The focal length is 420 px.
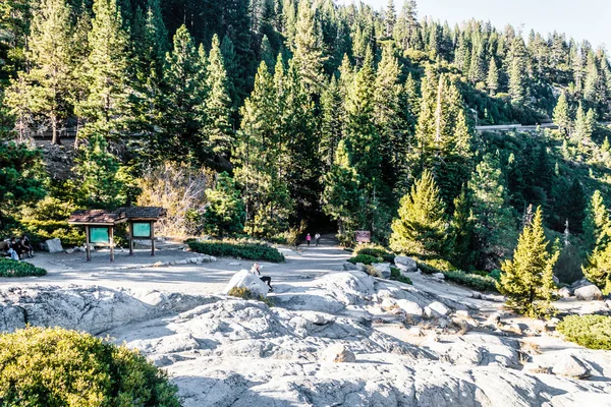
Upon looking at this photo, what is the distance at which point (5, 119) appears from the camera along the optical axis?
19.5 meters

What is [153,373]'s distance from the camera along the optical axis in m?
7.22

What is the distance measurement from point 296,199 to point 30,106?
84.1ft

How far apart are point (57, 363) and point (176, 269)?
14673 millimetres

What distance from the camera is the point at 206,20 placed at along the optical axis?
77.8 m

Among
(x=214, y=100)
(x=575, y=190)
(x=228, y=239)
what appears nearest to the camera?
(x=228, y=239)

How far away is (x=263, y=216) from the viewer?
35375mm

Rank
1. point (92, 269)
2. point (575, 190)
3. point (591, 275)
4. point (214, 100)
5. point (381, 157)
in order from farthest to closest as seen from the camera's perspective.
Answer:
point (575, 190), point (381, 157), point (214, 100), point (591, 275), point (92, 269)

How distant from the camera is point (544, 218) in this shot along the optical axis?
71250 mm

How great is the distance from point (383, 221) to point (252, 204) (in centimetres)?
1361

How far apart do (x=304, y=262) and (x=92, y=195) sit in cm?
1377

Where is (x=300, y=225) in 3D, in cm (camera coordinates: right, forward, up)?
(-46, 4256, -221)

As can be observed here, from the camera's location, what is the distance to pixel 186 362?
975 centimetres

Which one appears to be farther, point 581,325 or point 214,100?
point 214,100

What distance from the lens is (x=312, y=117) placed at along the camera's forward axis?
46656mm

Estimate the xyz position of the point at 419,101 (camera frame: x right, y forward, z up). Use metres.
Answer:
(17.74, 66.00, 15.99)

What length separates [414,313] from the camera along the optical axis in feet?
63.3

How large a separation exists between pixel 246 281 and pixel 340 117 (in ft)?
117

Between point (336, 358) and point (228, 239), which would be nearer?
point (336, 358)

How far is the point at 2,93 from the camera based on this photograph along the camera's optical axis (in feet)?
68.1

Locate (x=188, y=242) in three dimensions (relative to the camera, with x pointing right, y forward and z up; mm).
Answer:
(-7099, 25719, -2387)

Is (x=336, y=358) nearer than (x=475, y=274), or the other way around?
(x=336, y=358)

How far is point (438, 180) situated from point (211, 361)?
43.1 meters
